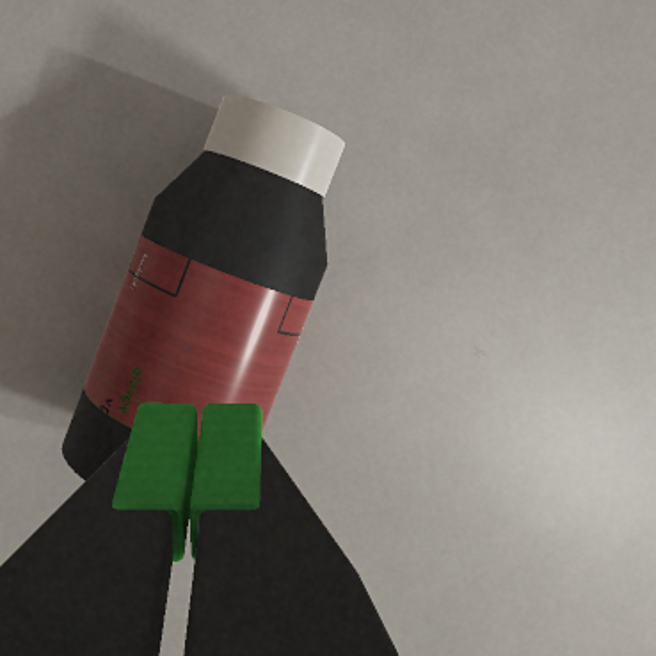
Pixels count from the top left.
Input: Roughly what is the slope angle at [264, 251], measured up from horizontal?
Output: 6°
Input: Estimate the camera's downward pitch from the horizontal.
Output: 69°
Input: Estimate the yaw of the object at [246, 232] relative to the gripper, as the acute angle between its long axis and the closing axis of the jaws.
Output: 69°
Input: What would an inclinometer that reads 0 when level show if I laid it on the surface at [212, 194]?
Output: 44°
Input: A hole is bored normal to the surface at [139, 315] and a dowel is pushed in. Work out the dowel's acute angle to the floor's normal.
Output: 51°
